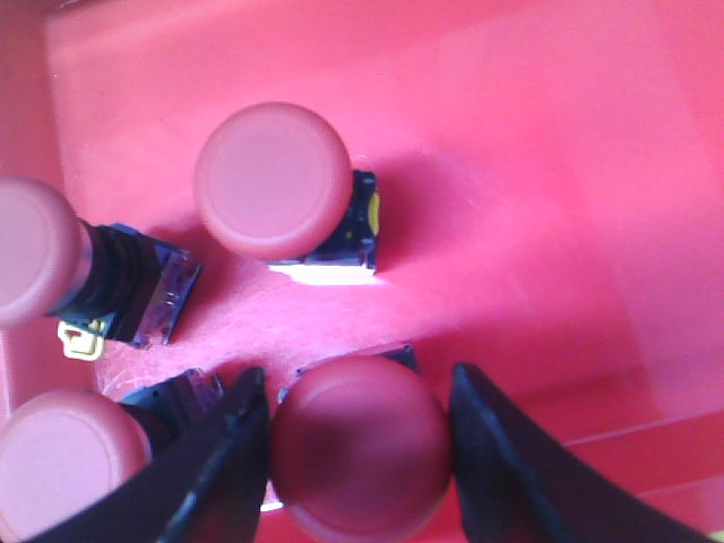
Before approaching the cap @ (273,166), the arm must first move 2cm to the left and 4cm up.
Along the tool axis, the shallow red plastic tray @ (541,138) sits beyond the tool tip by 11cm.
For the arm to point straight at the shallow red plastic tray, its up/down shift in the gripper's own frame is 4cm up.
The cap @ (273,166) appears at a camera distance of 13cm.
